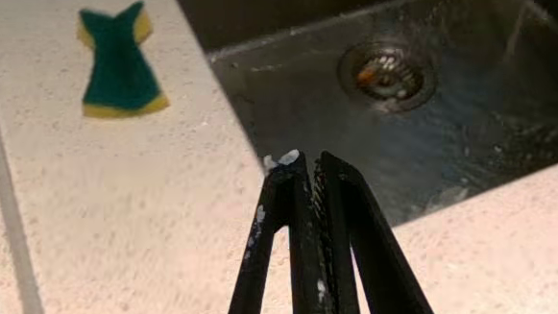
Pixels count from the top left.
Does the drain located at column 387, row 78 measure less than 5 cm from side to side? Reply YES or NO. NO
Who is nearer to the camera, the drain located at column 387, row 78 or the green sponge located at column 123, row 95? the green sponge
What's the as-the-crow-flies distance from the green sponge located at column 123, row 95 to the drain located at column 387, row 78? 409 mm
